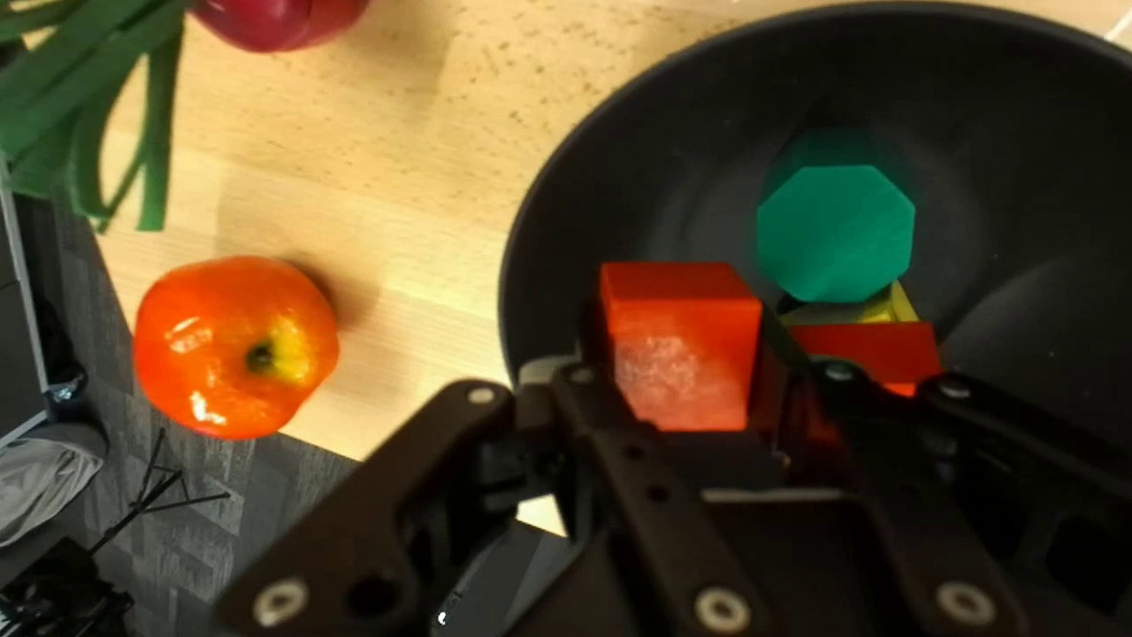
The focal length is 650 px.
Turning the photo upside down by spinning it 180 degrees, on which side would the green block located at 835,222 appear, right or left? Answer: left
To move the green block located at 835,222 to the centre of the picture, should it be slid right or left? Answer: left
